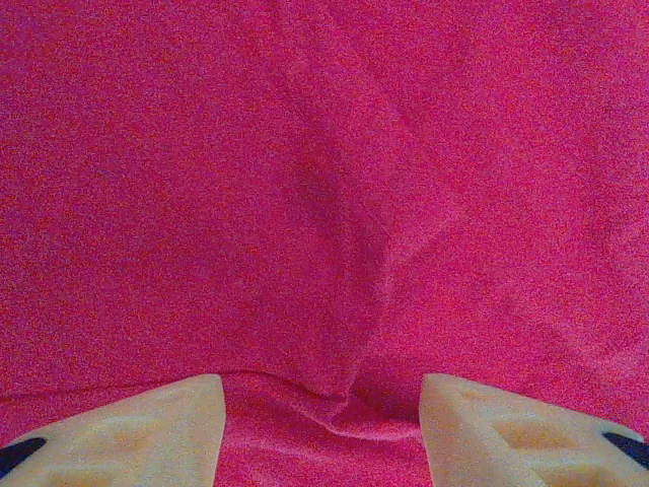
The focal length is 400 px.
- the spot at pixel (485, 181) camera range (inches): 5.4
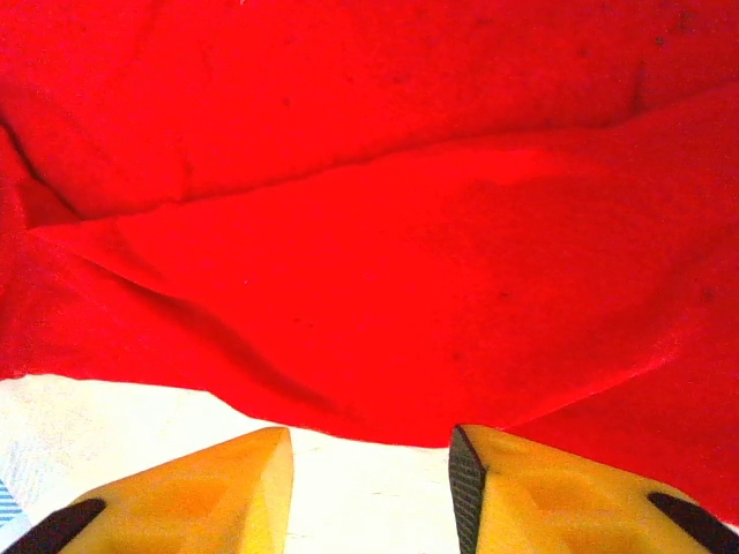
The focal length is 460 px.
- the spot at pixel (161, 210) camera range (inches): 8.2
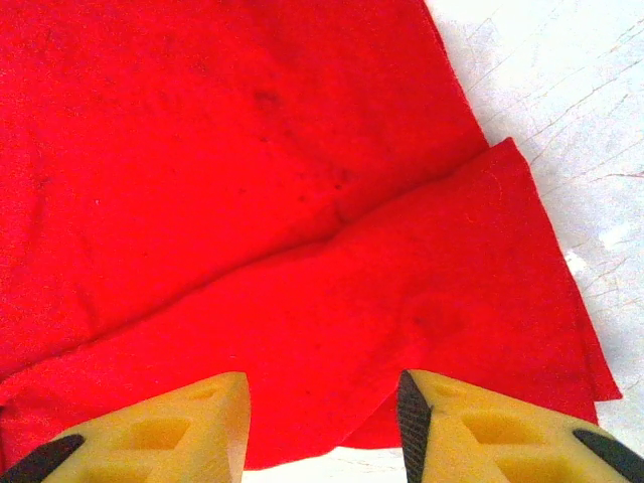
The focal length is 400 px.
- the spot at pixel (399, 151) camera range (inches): 6.0
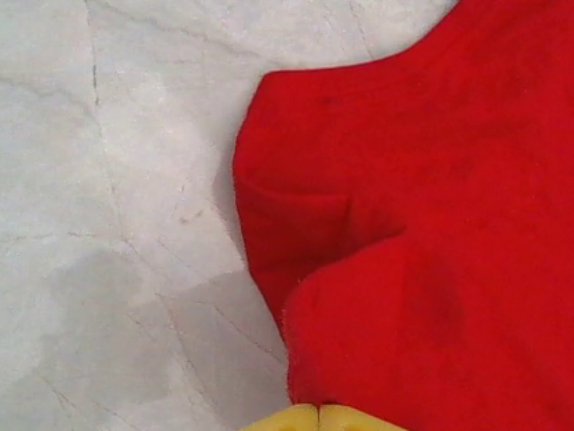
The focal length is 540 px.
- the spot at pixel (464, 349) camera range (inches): 11.0
